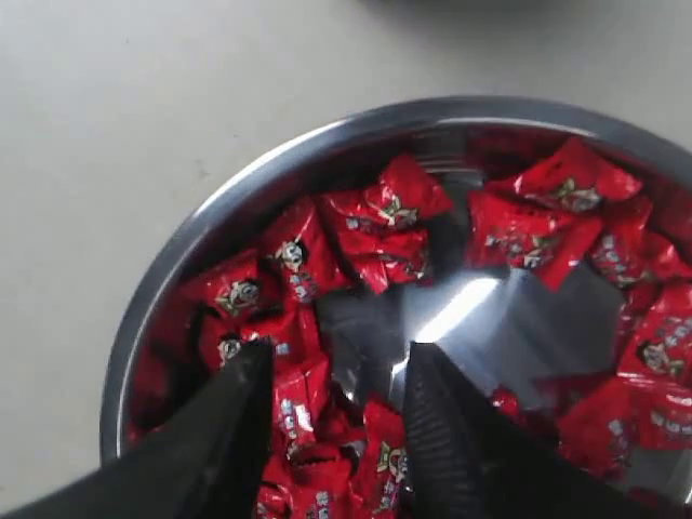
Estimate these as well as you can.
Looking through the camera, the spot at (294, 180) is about 6.6 inches away.
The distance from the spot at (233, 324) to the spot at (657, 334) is 5.6 inches.
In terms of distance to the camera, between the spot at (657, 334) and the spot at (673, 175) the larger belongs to the spot at (657, 334).
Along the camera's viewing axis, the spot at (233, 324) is 7.5 inches out.
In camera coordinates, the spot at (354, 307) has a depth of 7.9 inches.
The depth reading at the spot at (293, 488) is 7.8 inches.
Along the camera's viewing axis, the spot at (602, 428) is 7.2 inches out.
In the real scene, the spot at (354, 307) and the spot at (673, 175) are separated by 4.4 inches, point to point.
